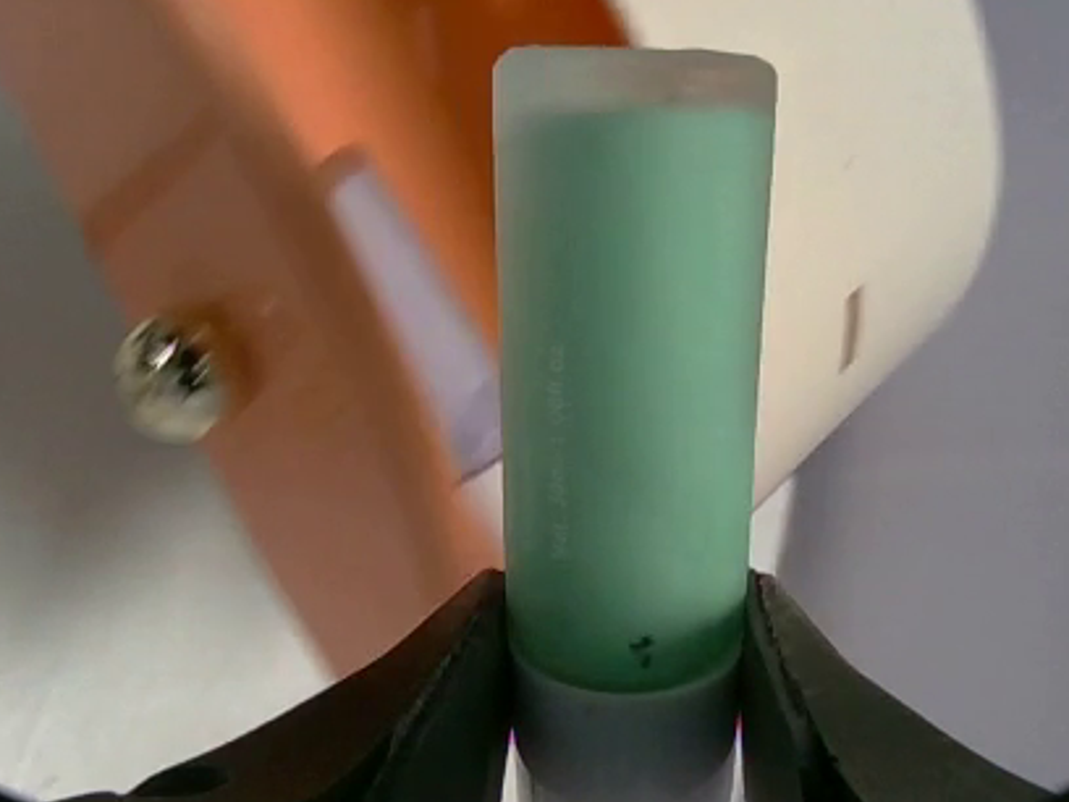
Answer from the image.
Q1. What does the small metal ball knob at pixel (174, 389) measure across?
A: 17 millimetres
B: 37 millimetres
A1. A

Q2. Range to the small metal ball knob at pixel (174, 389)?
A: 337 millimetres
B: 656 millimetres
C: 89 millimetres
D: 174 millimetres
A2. D

